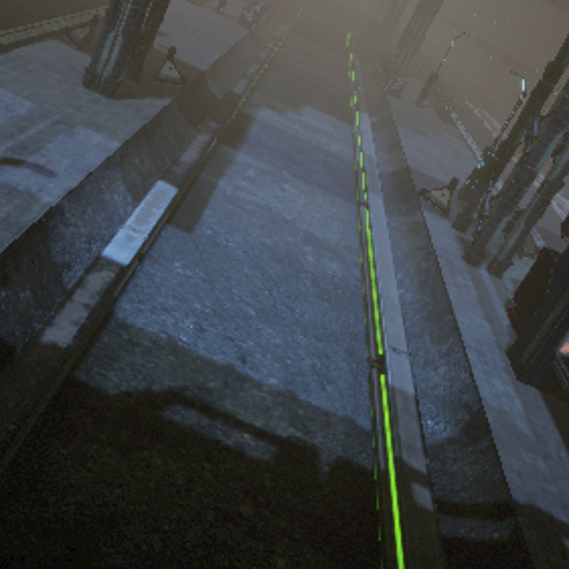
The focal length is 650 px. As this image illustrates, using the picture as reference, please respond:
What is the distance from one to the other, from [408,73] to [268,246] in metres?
42.1

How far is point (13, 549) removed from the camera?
29.2 ft

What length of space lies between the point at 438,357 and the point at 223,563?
27.5ft

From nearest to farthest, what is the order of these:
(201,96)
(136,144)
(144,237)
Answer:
(144,237) < (136,144) < (201,96)

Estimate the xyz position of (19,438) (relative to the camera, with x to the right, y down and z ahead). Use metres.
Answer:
(-3.85, 2.10, 9.90)

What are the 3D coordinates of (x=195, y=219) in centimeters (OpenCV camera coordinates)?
(-251, -194, 1809)

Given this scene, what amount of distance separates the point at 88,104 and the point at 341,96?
2492 centimetres

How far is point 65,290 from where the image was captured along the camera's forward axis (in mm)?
13092

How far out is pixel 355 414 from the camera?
47.0 feet

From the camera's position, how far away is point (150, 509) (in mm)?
10289

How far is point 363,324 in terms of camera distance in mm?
17496

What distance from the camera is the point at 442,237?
73.7ft

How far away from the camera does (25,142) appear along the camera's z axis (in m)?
15.0

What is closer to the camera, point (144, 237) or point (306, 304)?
point (144, 237)

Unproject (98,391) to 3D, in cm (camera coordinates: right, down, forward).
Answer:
(-320, 170, 1157)

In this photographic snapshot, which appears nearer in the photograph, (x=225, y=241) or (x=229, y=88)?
(x=225, y=241)

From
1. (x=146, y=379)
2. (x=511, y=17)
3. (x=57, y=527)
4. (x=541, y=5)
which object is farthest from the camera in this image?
(x=511, y=17)

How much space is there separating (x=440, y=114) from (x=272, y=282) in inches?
1186

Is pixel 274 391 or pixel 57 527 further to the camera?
pixel 274 391

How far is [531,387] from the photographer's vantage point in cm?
1630

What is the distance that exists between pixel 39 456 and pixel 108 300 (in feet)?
12.6

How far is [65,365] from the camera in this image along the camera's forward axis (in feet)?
37.4

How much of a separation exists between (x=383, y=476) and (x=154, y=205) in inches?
319
